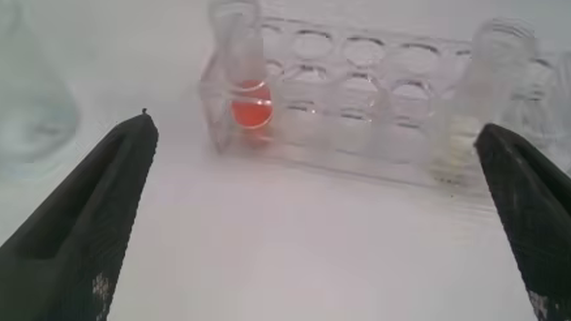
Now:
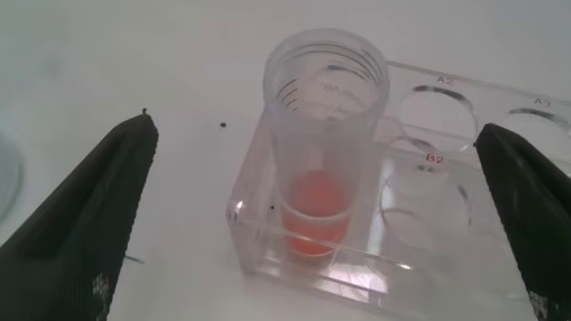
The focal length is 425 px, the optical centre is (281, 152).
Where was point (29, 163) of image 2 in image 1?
[82, 108]
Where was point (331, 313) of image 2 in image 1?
[271, 170]
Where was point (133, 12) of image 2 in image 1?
[142, 17]
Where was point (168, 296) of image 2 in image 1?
[173, 169]
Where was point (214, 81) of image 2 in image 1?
[196, 53]
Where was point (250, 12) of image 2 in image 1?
[219, 11]
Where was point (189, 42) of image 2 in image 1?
[179, 32]
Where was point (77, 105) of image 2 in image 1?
[109, 74]
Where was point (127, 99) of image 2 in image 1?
[141, 68]
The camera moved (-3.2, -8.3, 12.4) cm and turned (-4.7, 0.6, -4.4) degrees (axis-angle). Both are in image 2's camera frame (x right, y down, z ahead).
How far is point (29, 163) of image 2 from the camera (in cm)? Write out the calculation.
Same point in image 1: (82, 108)
Lens distortion: small
Without the rotation = (82, 108) rotated by (4.7, -0.6, 4.4) degrees = (79, 56)
Disparity in y = 56 - 163 = -107 px
Pixels from centre = 56 - 152 = -96 px
Depth = (focal length * move down - pixels from centre * move ahead) / disparity = (425 * (-8.3) - (-96) * 12.4) / (-107) = (-3527.5 - (-1190.4)) / (-107) = -2337.1 / (-107) = 21.8 cm
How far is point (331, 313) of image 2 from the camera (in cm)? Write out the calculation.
Same point in image 1: (271, 170)
Lens distortion: small
Without the rotation = (271, 170) rotated by (4.7, -0.6, 4.4) degrees = (267, 134)
Disparity in y = 134 - 313 = -179 px
Pixels from centre = 134 - 152 = -18 px
Depth = (focal length * move down - pixels from centre * move ahead) / disparity = (425 * (-8.3) - (-18) * 12.4) / (-179) = (-3527.5 - (-223.2)) / (-179) = -3304.3 / (-179) = 18.5 cm
